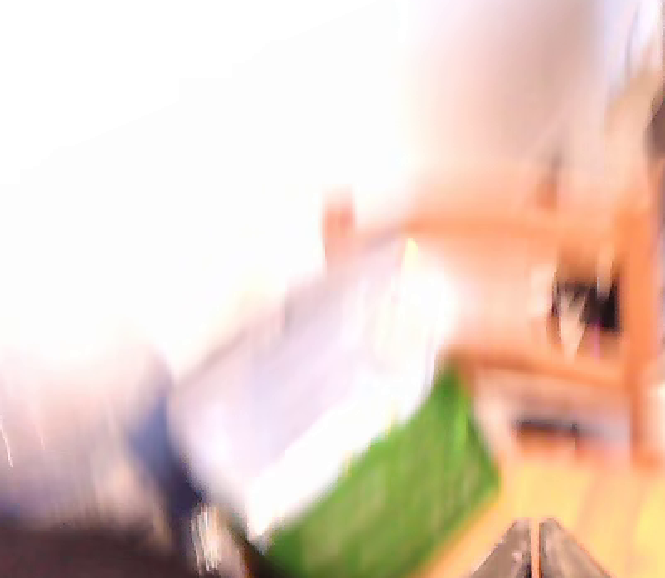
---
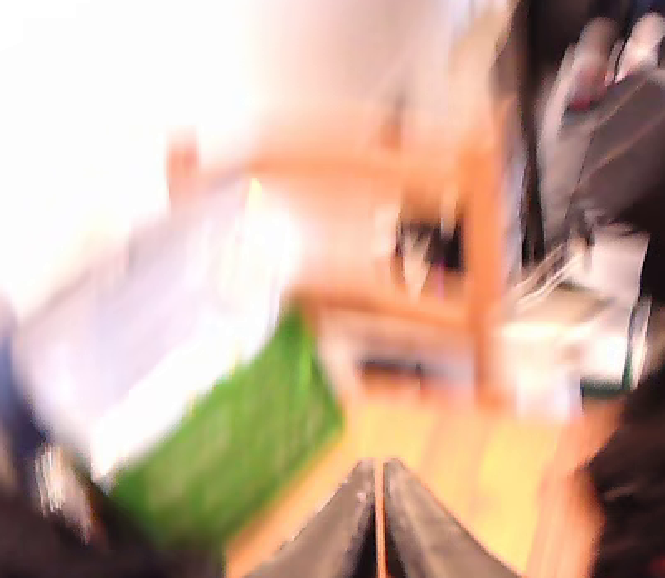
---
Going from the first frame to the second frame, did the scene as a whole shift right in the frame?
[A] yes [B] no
[B] no
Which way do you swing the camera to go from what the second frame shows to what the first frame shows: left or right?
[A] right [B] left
[B] left
